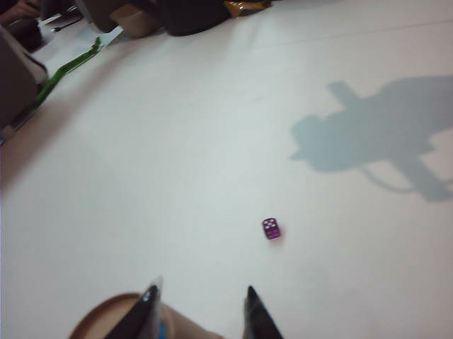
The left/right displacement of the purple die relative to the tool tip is 4 centimeters to the right.
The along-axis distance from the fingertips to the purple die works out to 13 centimeters.
